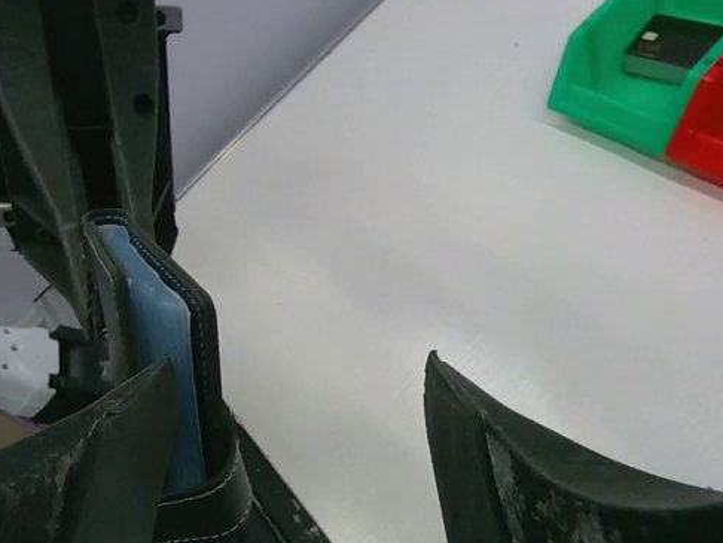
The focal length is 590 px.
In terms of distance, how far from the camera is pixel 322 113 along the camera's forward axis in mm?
738

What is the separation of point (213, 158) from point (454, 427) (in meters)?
0.733

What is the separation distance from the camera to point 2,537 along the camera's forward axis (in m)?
0.064

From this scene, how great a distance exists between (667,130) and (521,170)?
0.130 meters

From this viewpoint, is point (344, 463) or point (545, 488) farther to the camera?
point (344, 463)

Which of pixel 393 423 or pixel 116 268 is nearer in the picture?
pixel 116 268

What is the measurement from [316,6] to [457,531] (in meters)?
0.813

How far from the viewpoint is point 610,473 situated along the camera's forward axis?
79 mm

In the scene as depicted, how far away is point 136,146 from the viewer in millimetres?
206

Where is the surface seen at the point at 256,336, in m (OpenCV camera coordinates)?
(-0.110, 0.069, 0.605)

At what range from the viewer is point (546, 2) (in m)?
0.689

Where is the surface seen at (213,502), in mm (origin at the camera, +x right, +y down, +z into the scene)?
(-39, 61, 149)

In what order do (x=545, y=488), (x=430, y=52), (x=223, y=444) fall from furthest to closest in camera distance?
(x=430, y=52) > (x=223, y=444) > (x=545, y=488)

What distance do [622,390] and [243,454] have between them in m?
0.335

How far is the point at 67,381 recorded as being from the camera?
0.474m

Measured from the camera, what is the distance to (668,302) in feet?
1.569

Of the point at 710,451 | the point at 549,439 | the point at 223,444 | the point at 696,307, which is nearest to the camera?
the point at 549,439

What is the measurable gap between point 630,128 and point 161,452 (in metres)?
0.521

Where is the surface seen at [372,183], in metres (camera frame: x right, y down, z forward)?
(0.011, -0.096, 0.651)

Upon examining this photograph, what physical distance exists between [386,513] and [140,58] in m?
0.394

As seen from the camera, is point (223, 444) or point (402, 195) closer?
point (223, 444)

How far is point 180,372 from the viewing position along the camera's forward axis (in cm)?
14.6

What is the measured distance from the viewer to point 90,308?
0.184m
